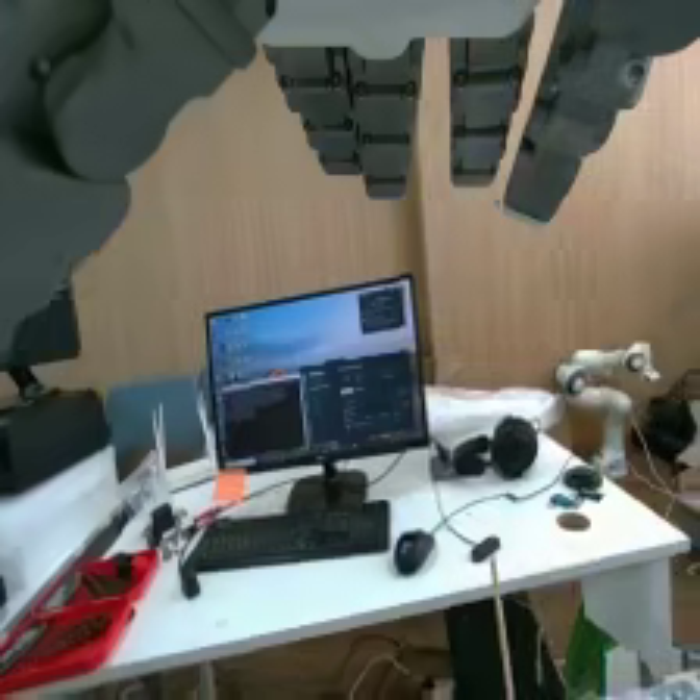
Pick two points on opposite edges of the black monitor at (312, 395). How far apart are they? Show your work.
True size: about 53.1 cm
Edge pixels: (213, 405), (421, 386)
Apparent size = sqrt((421 - 213)^2 + (405 - 386)^2) = 209 px
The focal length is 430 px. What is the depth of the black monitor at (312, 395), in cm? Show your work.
Depth = focal length * true size / apparent size = 430 * 53.1 / 209 = 109.2 cm
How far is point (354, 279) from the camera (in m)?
2.779
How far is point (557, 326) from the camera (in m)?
2.652
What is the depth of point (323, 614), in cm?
72.4
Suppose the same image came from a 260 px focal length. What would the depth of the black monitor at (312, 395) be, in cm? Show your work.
Depth = focal length * true size / apparent size = 260 * 53.1 / 209 = 66.1 cm
